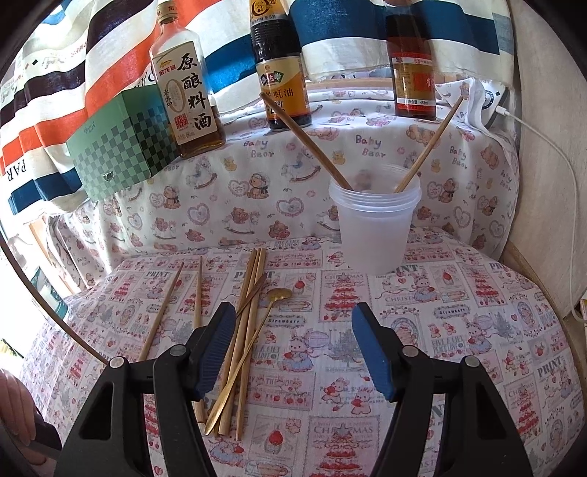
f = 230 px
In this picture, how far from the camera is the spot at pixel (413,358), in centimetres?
About 6.8 centimetres.
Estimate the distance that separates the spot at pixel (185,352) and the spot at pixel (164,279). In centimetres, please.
They're about 28.0 centimetres apart.
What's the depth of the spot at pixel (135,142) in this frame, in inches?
Roughly 8.4 inches from the viewpoint.
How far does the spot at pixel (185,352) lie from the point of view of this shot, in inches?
Approximately 2.9 inches.
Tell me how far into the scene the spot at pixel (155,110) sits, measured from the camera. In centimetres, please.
It's 23.5 centimetres away.
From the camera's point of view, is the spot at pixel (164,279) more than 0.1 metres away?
yes
